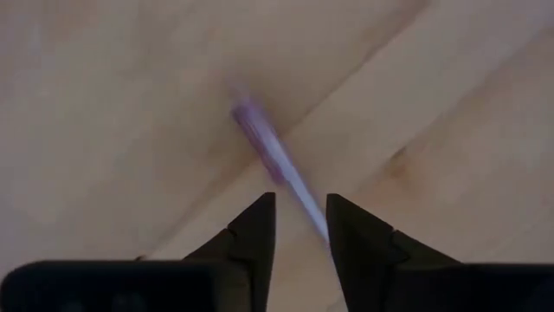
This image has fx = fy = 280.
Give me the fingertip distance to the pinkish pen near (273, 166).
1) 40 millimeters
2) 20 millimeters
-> 1
